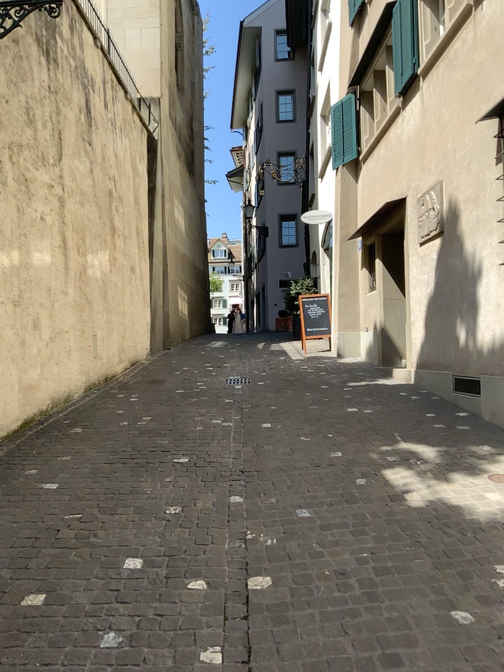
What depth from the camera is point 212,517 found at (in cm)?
344

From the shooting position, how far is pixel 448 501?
3559 mm

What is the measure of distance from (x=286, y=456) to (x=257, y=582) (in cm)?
186

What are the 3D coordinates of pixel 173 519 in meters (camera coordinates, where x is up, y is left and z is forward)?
(-1.13, 0.48, 3.40)

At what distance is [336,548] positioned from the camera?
2996 mm

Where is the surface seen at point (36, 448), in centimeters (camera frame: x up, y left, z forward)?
(-98, 185, 479)

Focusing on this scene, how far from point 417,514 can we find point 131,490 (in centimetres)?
188

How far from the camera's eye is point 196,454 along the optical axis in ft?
15.2

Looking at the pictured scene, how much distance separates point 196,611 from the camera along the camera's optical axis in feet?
8.17

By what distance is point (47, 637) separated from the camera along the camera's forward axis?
90.0 inches

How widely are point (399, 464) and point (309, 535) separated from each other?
4.44 ft

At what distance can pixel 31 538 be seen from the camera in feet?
10.3

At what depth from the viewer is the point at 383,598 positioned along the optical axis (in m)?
2.52

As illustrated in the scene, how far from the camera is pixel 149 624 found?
7.84ft

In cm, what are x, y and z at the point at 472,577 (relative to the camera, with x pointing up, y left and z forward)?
(-116, -105, 267)
